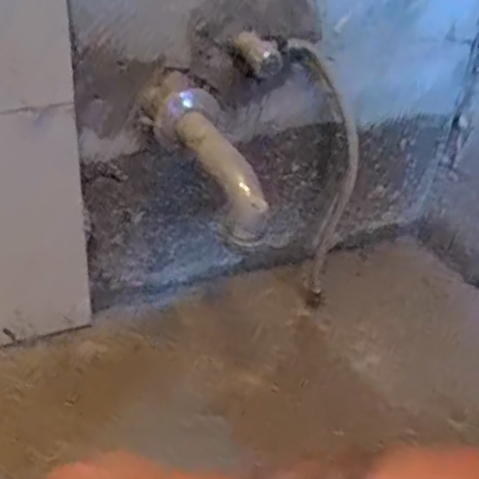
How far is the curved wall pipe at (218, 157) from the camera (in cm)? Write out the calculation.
Endpoints: (155, 78), (265, 226)
Physical size ≈ 17.3 cm
Size in pixels = √((265 - 155)² + (226 - 78)²) = 184 px
Focal length ≈ 640 px
Distance from the camera = focal length · physical size / size in pixels = 640 · 17.3 / 184 = 60.2 cm
